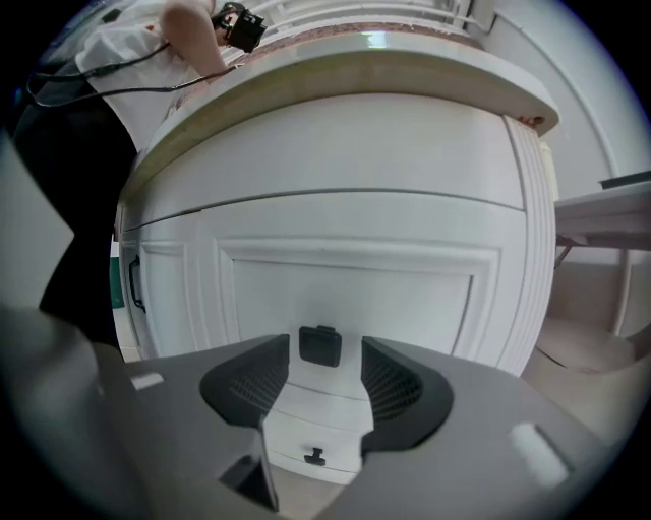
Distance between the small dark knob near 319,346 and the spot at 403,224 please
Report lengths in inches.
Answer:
~4.0 in
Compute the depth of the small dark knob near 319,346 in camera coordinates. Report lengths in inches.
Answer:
4.1 in, roughly.
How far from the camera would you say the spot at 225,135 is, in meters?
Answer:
Somewhere near 0.112 m.
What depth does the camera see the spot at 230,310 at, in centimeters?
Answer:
The depth is 12.7 cm.
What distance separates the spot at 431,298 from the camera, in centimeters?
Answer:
8.8 cm from the camera.
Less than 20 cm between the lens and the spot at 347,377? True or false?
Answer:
true
